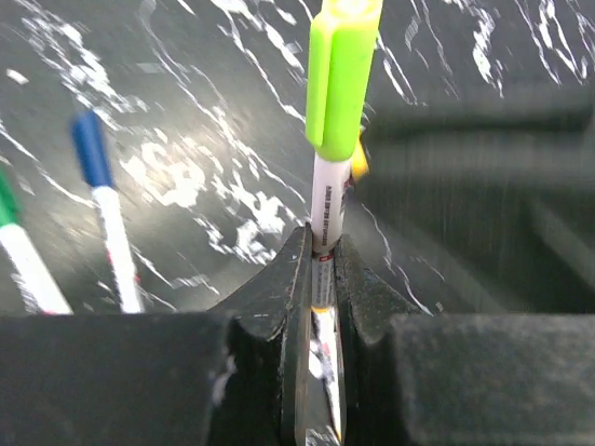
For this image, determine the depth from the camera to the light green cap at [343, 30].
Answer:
roughly 7.9 centimetres
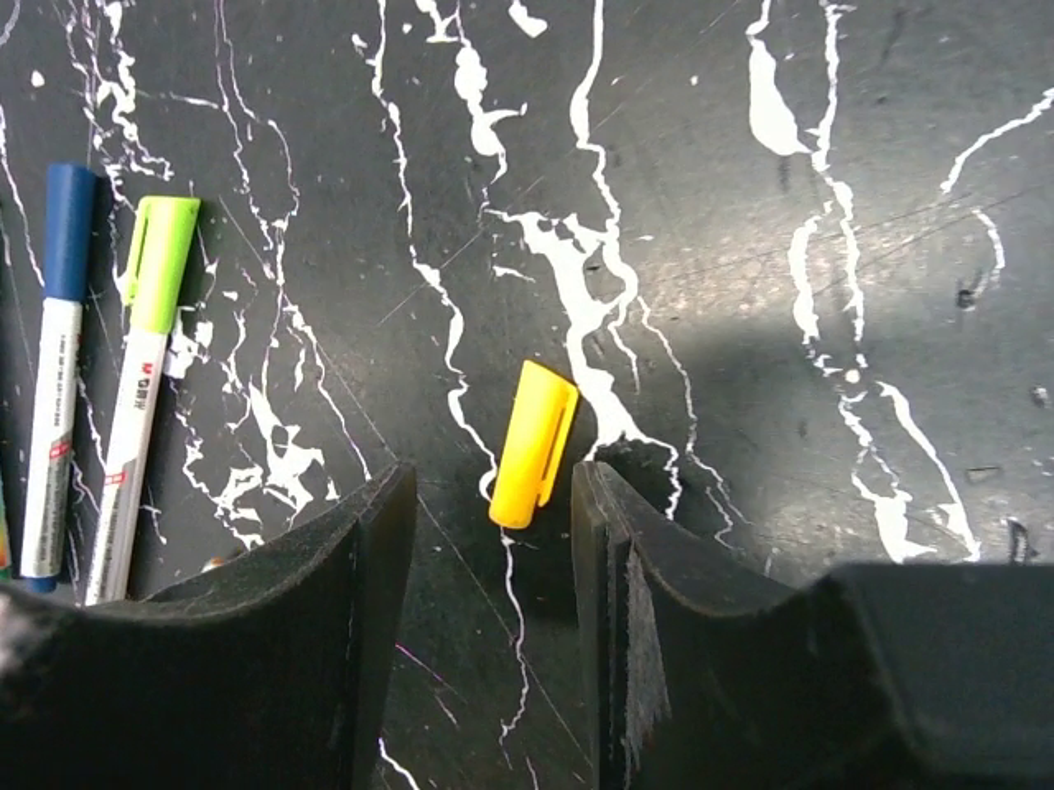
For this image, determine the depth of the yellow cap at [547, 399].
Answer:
roughly 15.9 centimetres
